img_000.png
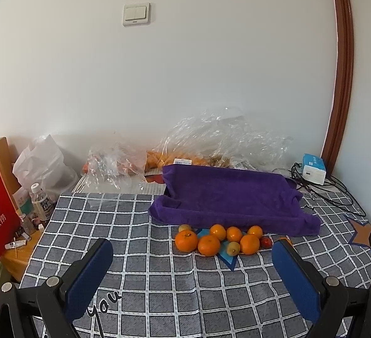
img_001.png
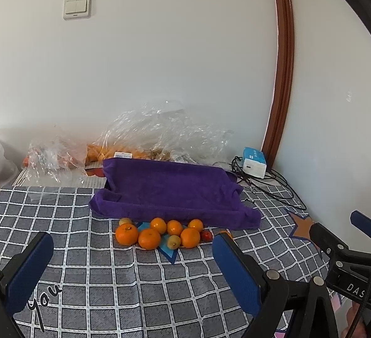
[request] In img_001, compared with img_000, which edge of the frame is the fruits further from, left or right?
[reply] right
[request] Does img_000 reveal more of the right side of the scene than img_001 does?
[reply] no
